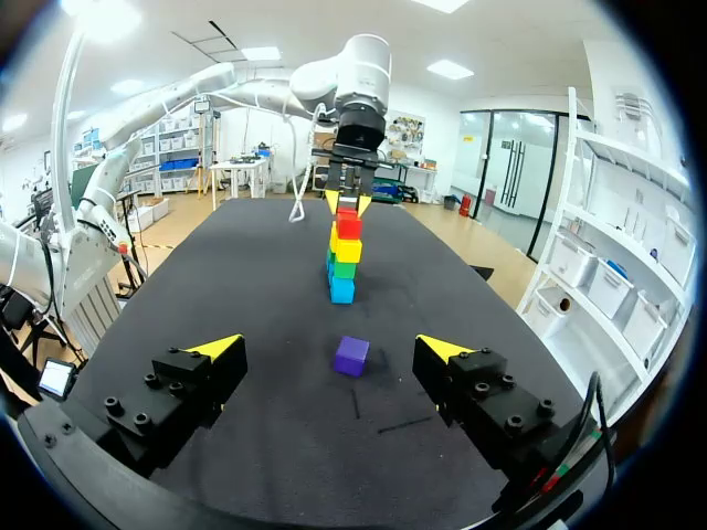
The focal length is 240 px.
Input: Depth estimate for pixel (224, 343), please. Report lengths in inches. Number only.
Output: 3.5
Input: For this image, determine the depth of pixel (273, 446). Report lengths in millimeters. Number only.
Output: 143
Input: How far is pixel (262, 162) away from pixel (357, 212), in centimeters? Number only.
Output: 252.1
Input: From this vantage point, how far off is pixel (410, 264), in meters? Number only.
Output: 0.467
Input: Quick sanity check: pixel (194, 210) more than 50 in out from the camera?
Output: Yes
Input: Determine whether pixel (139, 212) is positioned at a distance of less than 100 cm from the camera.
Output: No
